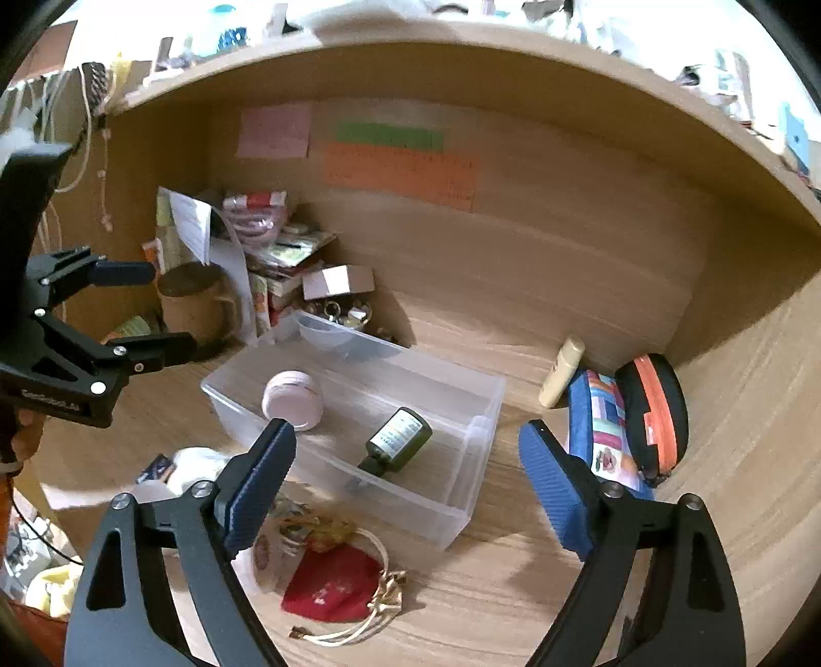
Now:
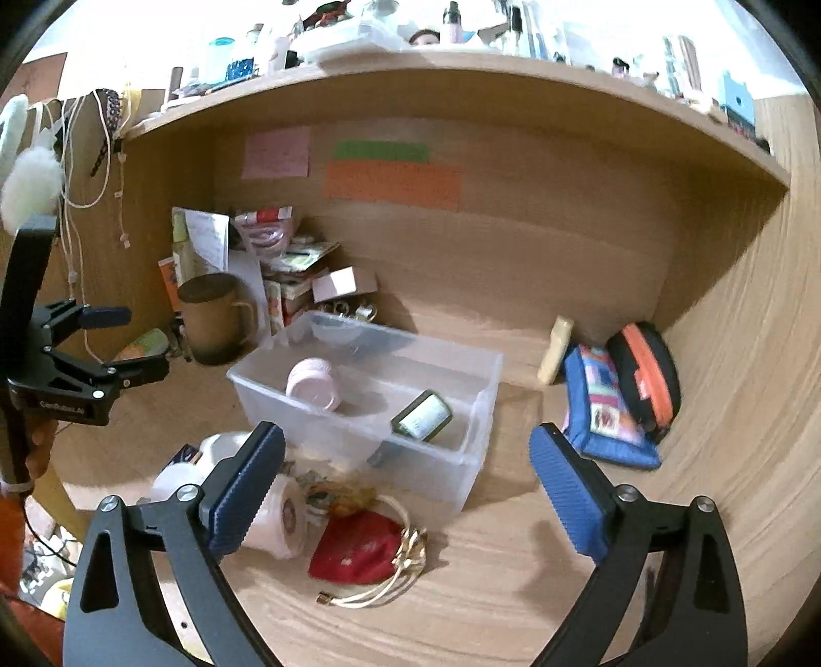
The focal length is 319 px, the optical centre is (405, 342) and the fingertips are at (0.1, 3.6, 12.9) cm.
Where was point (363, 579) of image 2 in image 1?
[337, 618]
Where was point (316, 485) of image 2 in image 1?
[291, 516]
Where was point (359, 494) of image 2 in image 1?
[337, 528]
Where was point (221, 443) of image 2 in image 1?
[195, 456]
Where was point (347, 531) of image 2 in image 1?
[323, 566]
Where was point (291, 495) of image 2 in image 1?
[265, 529]
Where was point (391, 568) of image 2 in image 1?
[366, 610]
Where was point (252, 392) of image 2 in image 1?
[225, 407]
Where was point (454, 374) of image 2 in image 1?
[450, 390]
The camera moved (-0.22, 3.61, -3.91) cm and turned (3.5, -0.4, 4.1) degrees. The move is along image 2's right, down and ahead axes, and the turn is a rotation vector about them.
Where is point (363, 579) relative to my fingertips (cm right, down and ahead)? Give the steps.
In image 1: (337, 618)
Lens distortion: too large to triangulate
Depth ≈ 18.6 cm
Right of the camera ≈ -3.1 cm
Down from the camera ≈ 17.6 cm
From the fingertips = (right, down, depth) - fingertips = (-3.1, 17.6, 18.6) - (0.1, 3.6, 12.9) = (-3.2, 14.0, 5.7) cm
Would the fingertips close on that exact spot? no
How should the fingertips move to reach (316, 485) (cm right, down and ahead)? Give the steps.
In image 1: (291, 516)
Lens distortion: too large to triangulate
Depth ≈ 24.8 cm
Right of the camera ≈ -7.7 cm
Down from the camera ≈ 12.4 cm
From the fingertips = (right, down, depth) - fingertips = (-7.7, 12.4, 24.8) - (0.1, 3.6, 12.9) = (-7.8, 8.8, 11.9) cm
Would the fingertips close on that exact spot? no
